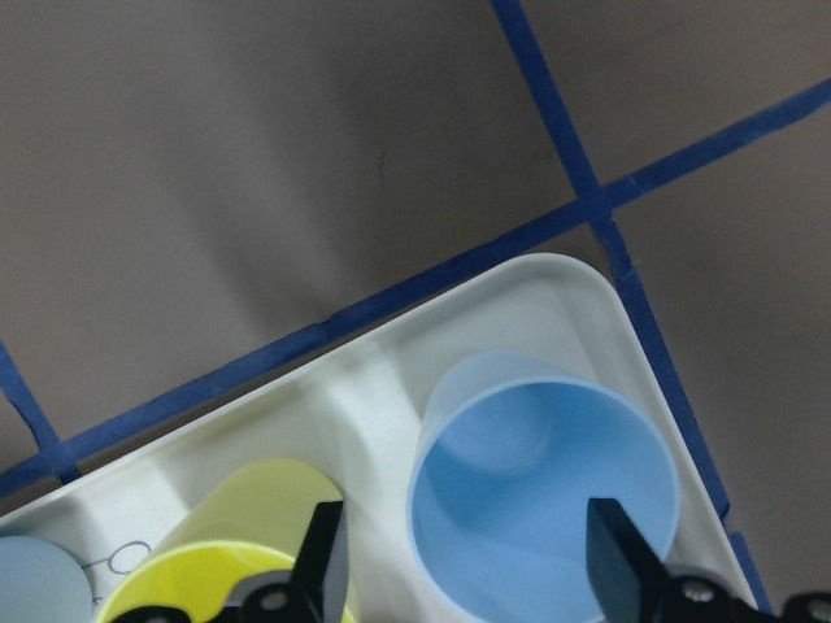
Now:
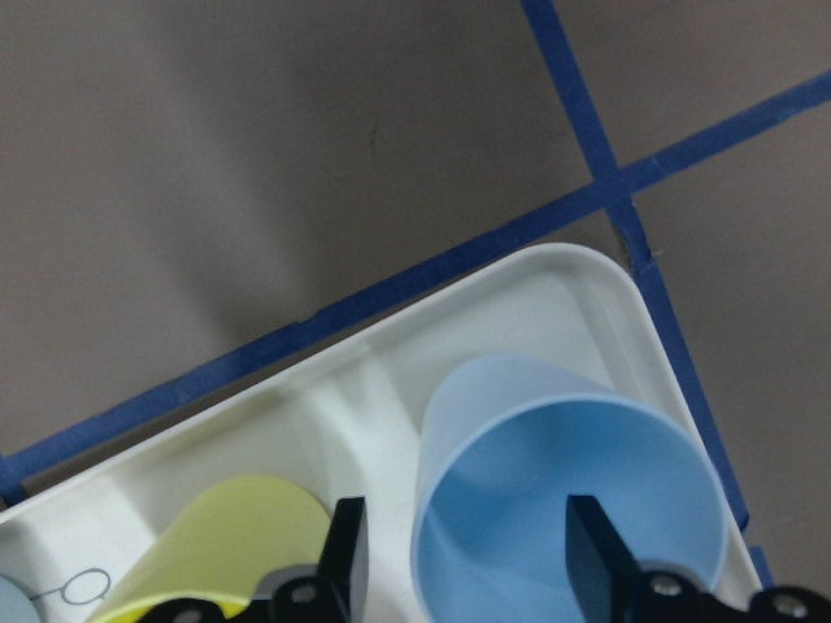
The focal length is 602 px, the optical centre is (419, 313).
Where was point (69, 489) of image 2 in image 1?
[117, 470]
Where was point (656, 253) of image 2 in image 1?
[635, 262]
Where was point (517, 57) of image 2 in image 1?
[507, 91]
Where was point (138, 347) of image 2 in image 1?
[177, 345]
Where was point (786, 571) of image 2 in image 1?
[766, 557]
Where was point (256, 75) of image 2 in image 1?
[280, 110]
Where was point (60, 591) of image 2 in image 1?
[107, 561]
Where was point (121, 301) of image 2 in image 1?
[164, 305]
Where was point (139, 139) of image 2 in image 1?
[181, 166]
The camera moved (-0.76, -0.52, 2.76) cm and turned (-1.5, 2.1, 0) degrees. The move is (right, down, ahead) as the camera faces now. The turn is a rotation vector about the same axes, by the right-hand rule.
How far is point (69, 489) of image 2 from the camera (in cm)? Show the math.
Match in image 1: (117, 470)
Lens distortion: small
With the camera's turn undone = (117, 470) rotated by (1.5, -2.1, 0) degrees = (91, 456)
Parallax in y = 456 − 489 = -33 px
Pixels from centre = 456 − 313 = 143 px
Depth = (focal length × move down − pixels from centre × move ahead) / parallax = (602 × (-0.52) − 143 × 2.76) / (-33) = (-313.04 − 394.68) / (-33) = -707.72 / (-33) = 21.4 cm
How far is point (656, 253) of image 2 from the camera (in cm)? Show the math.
Match in image 1: (635, 262)
Lens distortion: small
With the camera's turn undone = (635, 262) rotated by (1.5, -2.1, 0) degrees = (611, 247)
Parallax in x = 611 − 656 = -45 px
Pixels from centre = 611 − 419 = 192 px
Depth = (focal length × move right − pixels from centre × move ahead) / parallax = (602 × (-0.76) − 192 × 2.76) / (-45) = (-457.52 − 529.92) / (-45) = -987.44 / (-45) = 21.9 cm
